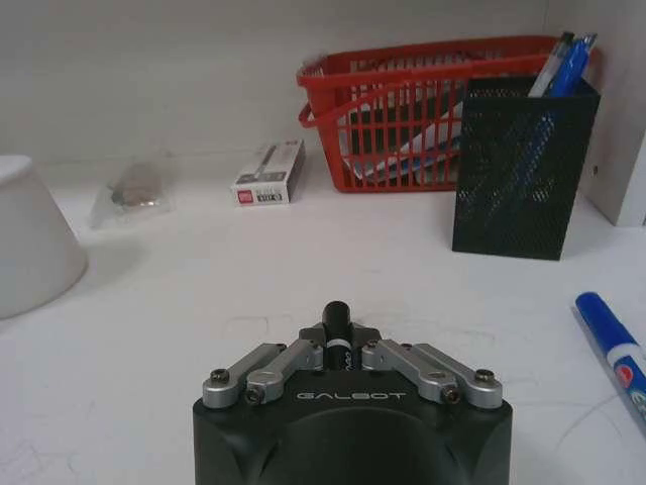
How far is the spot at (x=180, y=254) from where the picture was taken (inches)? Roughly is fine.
13 inches.
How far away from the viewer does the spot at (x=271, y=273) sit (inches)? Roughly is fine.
12 inches.
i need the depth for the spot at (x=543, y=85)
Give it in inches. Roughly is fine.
11 inches.
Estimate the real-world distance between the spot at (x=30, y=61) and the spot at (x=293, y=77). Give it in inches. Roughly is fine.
15 inches.
